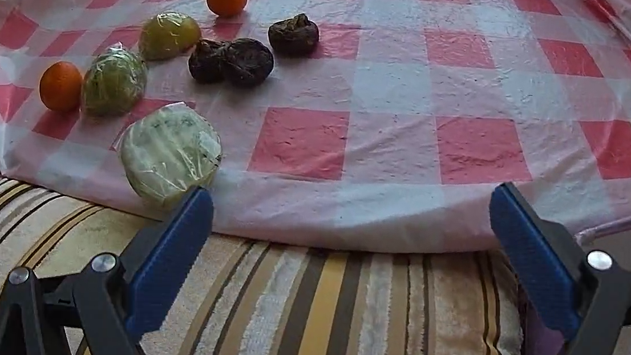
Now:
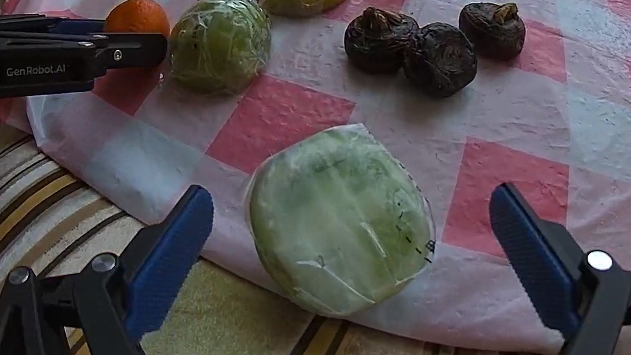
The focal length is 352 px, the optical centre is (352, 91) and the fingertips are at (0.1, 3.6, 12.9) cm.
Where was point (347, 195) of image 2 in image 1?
[170, 137]
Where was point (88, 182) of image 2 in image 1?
[38, 183]
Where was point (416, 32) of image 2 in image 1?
[226, 48]
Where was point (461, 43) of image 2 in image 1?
[257, 48]
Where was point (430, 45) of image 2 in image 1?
[232, 53]
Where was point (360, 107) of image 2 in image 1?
[199, 104]
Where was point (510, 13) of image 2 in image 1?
[300, 21]
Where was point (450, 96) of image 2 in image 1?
[258, 84]
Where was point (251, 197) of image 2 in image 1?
[122, 147]
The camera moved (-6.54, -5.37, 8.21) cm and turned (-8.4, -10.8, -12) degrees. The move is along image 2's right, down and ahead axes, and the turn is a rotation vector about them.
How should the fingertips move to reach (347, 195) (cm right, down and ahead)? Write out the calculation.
Match in image 1: (170, 137)
Lens distortion: large, but it has little effect on this depth
Without the rotation = (170, 137) rotated by (8.4, 10.8, 12) degrees = (247, 55)
Shift in y = 55 - 195 = -140 px
Pixels from centre = 55 - 91 = -36 px
Depth = (focal length * move down - pixels from centre * move ahead) / shift = (352 * (-5.37) - (-36) * 8.21) / (-140) = (-1890.24 - (-295.56)) / (-140) = -1594.68 / (-140) = 11.4 cm
Right of the camera = (x - centre x) * depth / focal length = (347 - 352) * 11.4 / 352 = -0.2 cm
Down from the camera = (y - centre y) * depth / focal length = (195 - 91) * 11.4 / 352 = 3.4 cm
Offset = (right, down, depth) - fingertips = (-0.2, 3.4, 11.4) - (0.1, 3.6, 12.9) = (-0.3, -0.2, -1.5) cm
Between the fingers? yes
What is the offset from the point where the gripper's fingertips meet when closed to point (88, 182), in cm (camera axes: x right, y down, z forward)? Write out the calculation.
Match in image 1: (38, 183)
Lens distortion: too large to triangulate
Depth by eye ~ 14.1 cm
Right of the camera ~ -13.8 cm
Down from the camera ~ 4.7 cm
Offset = (right, down, depth) - fingertips = (-13.8, 4.7, 14.1) - (0.1, 3.6, 12.9) = (-13.9, 1.1, 1.2) cm
Between the fingers? no
